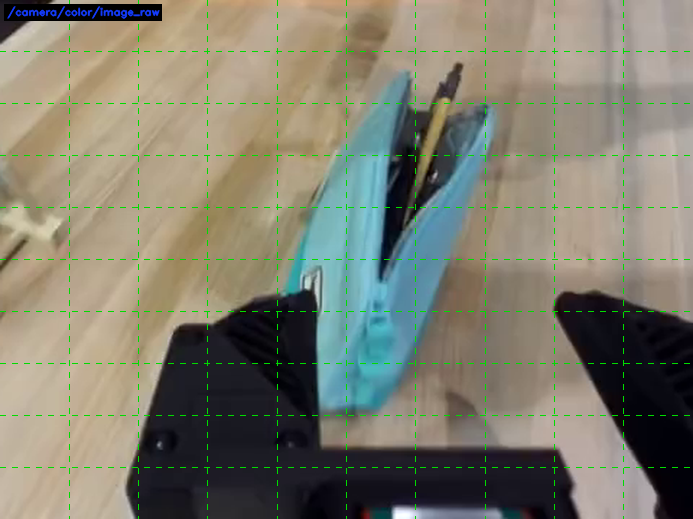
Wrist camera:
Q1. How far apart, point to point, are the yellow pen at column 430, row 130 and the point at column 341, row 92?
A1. The distance is about 4.9 in.

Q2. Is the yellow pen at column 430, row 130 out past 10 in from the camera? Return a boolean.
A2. True

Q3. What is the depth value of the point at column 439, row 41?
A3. 21.2 in.

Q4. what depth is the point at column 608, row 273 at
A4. The depth is 15.6 in.

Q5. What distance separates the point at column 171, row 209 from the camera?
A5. Its depth is about 14.8 in.

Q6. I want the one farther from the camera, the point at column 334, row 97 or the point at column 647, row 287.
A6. The point at column 334, row 97 is more distant.

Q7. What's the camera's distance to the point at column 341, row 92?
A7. It's 18.6 in away.

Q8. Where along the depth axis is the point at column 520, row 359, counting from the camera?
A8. Around 13.6 in.

